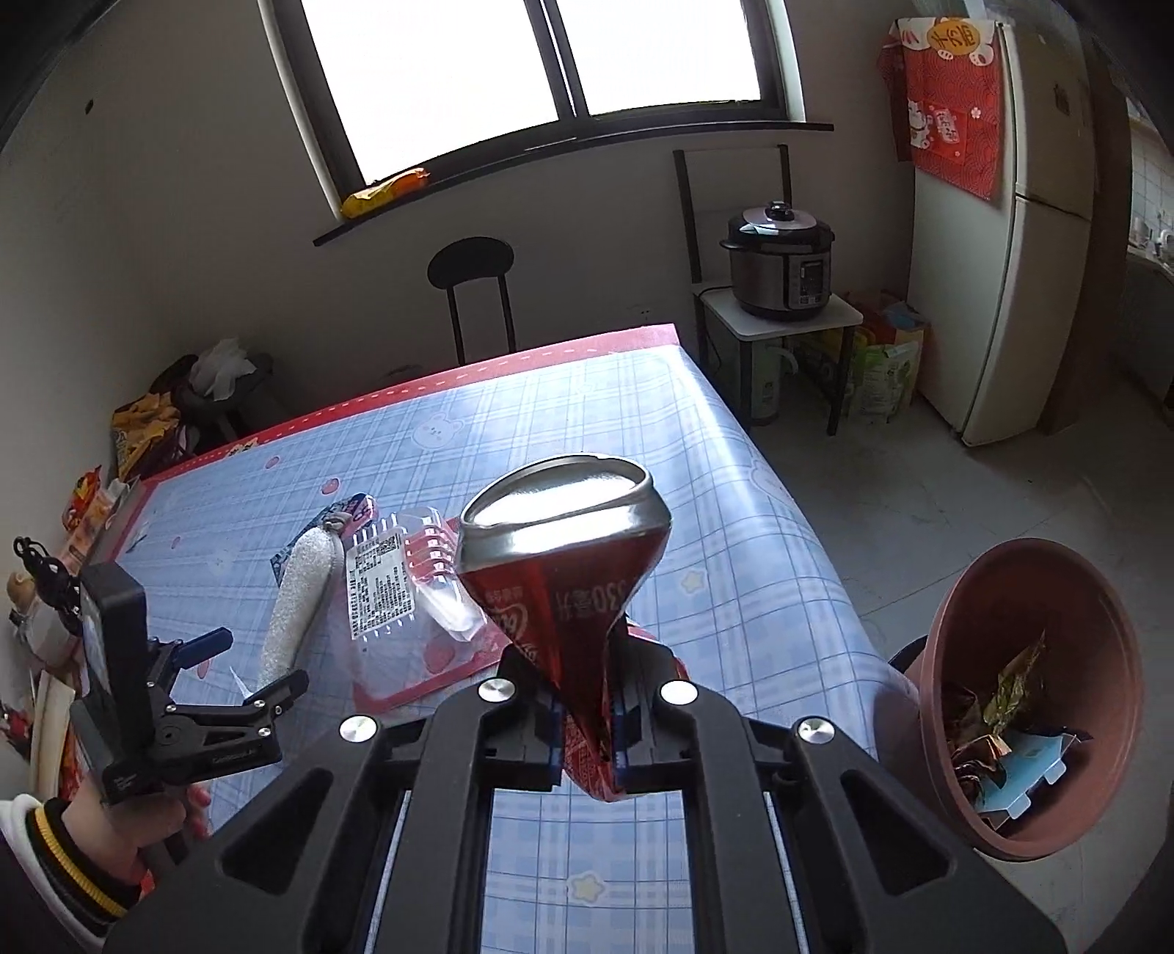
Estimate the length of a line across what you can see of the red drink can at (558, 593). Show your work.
True size ≈ 3.3 cm
Edges: (456, 567), (624, 611)
Size in pixels = √((624 - 456)² + (611 - 567)²) = 174 px
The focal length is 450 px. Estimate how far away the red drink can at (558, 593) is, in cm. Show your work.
Distance = focal length × true size / size in pixels = 450 × 3.3 / 174 = 8.5 cm
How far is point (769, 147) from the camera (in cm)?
96.1
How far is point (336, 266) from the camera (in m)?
1.063
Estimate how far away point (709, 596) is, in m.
0.250
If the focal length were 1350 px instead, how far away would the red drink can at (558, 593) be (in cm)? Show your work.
Distance = focal length × true size / size in pixels = 1350 × 3.3 / 174 = 25.6 cm
